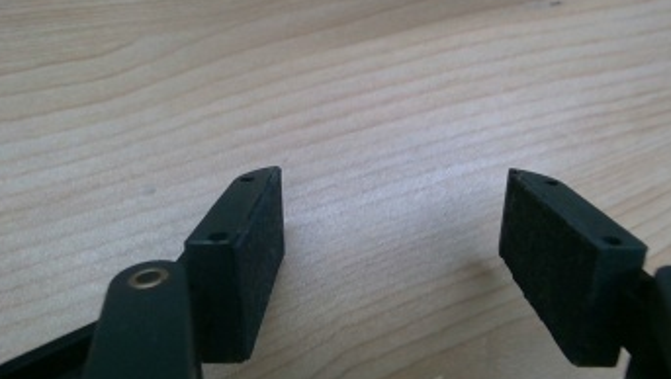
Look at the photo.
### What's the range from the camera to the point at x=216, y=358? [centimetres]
About 7.2 cm

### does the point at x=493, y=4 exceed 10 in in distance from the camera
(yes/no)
No

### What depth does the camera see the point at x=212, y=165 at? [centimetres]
About 11.9 cm

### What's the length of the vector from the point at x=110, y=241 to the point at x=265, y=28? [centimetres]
About 8.3 cm

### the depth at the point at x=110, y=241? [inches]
About 4.3 in

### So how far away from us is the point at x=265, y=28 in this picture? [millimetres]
About 144 mm

